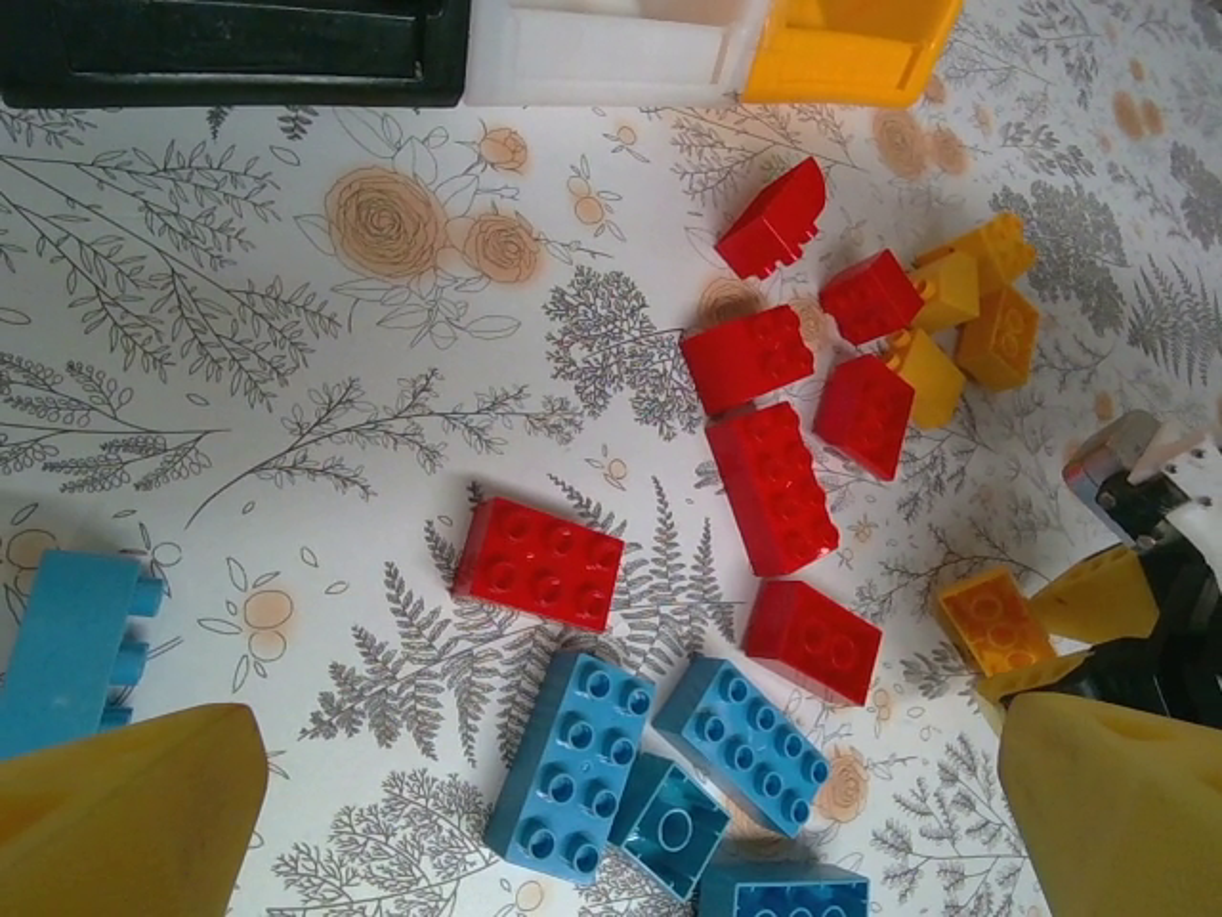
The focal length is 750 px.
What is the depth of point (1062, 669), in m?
0.275
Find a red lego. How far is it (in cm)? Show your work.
Pixel: (531, 562)
Opposite edges: (466, 544), (615, 581)
Span in pixels = √((615 - 466)² + (581 - 544)²) = 154 px
True span ≈ 5.0 cm
Depth = focal length × true span / span in pixels = 750 × 5.0 / 154 = 24.4 cm
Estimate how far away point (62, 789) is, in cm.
7.1
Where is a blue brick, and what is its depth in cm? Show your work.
Pixel: (548, 826)
Opposite edges: (535, 868), (605, 664)
Span in pixels = √((605 - 535)² + (868 - 664)²) = 216 px
True span ≈ 6.1 cm
Depth = focal length × true span / span in pixels = 750 × 6.1 / 216 = 21.2 cm
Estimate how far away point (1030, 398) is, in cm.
42.1
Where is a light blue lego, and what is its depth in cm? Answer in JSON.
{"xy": [69, 654], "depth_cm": 16.2}
